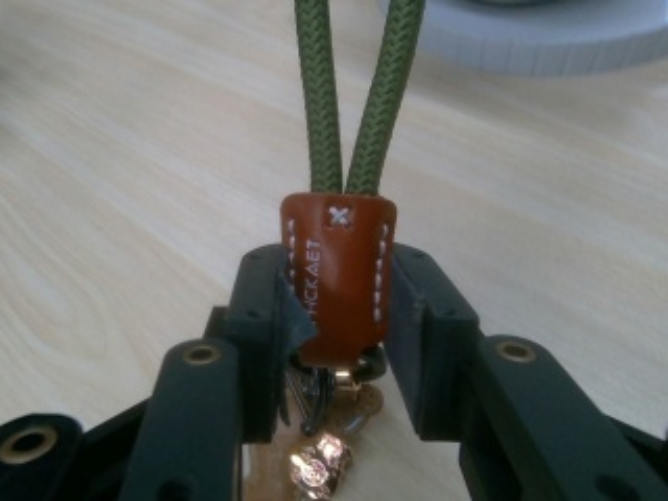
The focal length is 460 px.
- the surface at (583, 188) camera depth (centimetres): 16.4
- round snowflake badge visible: 0
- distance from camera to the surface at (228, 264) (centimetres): 17.5
